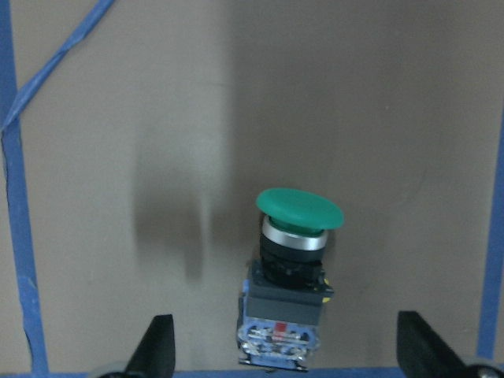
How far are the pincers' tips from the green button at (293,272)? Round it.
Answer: 2 centimetres
